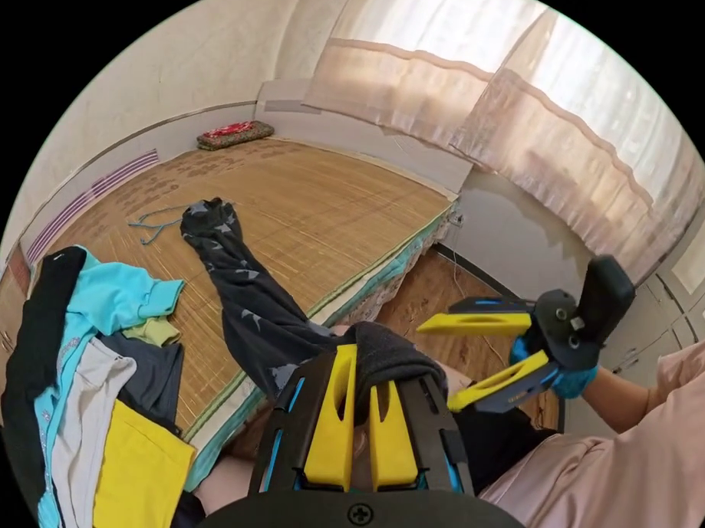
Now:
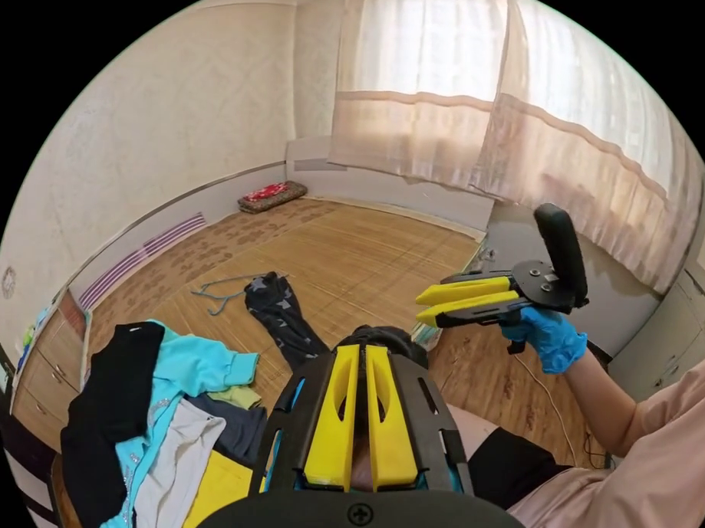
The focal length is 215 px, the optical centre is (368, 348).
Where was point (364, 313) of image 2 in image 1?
[316, 243]
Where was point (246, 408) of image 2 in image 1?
[159, 344]
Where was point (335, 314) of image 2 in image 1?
[283, 241]
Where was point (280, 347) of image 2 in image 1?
[210, 272]
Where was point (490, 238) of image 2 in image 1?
[461, 201]
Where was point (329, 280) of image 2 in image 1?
[281, 209]
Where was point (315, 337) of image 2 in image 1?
[254, 261]
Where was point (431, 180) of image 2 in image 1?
[410, 134]
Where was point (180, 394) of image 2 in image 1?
[92, 331]
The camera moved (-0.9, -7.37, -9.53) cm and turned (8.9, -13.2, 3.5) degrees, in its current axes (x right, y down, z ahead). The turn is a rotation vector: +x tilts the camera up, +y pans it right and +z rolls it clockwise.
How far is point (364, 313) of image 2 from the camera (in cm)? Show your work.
In image 1: (316, 243)
Lens distortion: too large to triangulate
Depth by eye ≈ 64.8 cm
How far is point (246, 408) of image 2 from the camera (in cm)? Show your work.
In image 1: (159, 344)
Lens distortion: too large to triangulate
Depth by eye ≈ 42.2 cm
